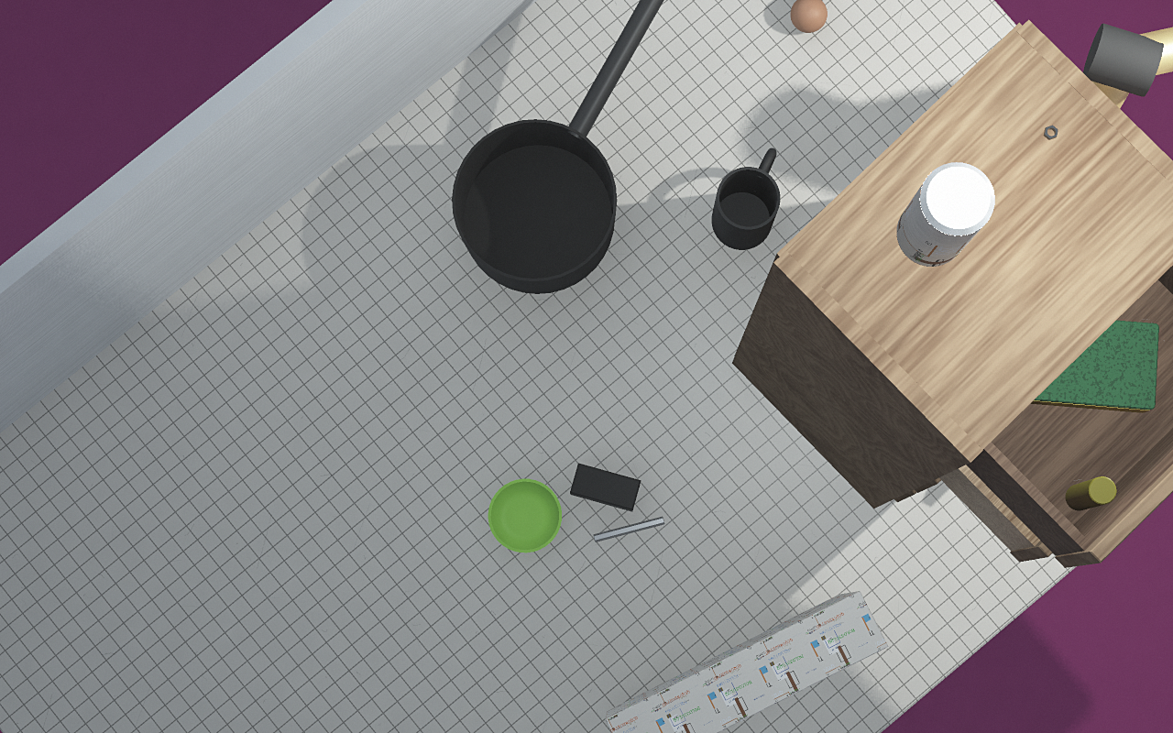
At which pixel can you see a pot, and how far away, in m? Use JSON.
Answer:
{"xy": [545, 188], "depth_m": 2.207}

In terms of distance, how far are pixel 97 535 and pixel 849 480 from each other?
79.4cm

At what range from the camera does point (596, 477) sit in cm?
213.7

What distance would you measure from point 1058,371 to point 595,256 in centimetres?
65.6

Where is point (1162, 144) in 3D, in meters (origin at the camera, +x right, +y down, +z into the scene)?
(0.889, -0.343, 3.171)

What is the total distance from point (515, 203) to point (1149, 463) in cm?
81.0

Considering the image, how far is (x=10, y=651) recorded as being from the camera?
215.8 centimetres

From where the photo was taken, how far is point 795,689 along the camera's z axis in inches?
76.66

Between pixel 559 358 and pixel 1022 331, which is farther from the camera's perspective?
pixel 559 358

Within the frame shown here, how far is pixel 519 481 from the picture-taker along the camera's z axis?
215.6cm

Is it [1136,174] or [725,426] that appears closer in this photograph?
[1136,174]

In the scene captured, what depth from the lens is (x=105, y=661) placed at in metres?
2.155

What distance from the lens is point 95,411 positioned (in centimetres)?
218.8

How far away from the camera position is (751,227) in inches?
82.14

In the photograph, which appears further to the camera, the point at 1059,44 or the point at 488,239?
the point at 1059,44

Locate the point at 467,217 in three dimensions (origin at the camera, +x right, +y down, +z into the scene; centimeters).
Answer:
(-12.7, -16.0, 220.4)

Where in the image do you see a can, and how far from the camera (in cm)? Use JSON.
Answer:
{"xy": [945, 213], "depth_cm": 145.4}

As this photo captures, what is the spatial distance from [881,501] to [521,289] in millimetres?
437

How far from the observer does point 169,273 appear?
2.132 metres
